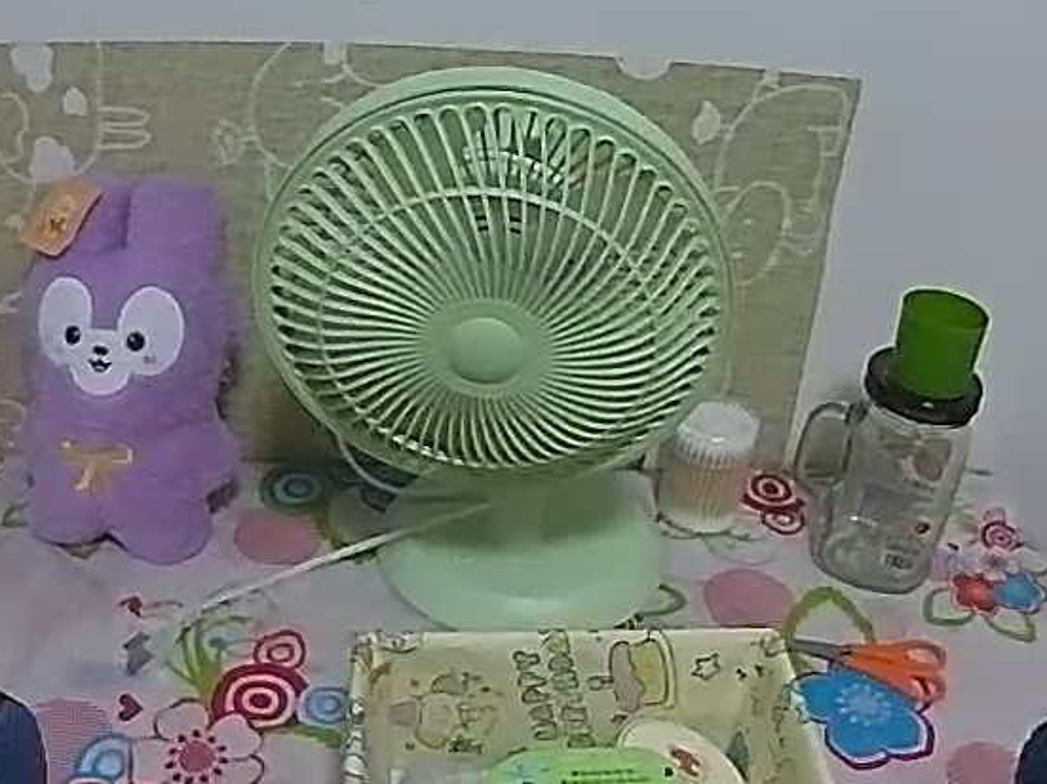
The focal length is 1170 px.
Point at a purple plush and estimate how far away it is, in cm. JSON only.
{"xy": [132, 310], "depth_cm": 64.2}
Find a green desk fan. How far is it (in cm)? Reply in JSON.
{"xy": [491, 266], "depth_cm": 48.8}
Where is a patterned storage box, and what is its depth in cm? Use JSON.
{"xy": [481, 695], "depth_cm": 52.2}
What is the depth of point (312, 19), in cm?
64.3
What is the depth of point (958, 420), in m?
0.640
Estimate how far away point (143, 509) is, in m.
0.660
